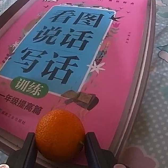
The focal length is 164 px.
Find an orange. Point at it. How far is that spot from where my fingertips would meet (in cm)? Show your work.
Where the fingertips would meet: pixel (63, 140), depth ≈ 12.9 cm
Orange: pixel (59, 134), depth ≈ 10.3 cm
Forward = object depth - fingertip depth = 10.3 - 12.9 = -2.6 cm
Right of the fingertips ≈ -0.3 cm
Down from the fingertips ≈ -1.1 cm
Total distance = √(forward² + right² + down²) = √((-2.6)² + (-0.3)² + (-1.1)²) = 2.8 cm
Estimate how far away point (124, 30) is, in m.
0.195
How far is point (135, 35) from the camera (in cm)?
18.6
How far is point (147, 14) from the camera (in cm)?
20.3
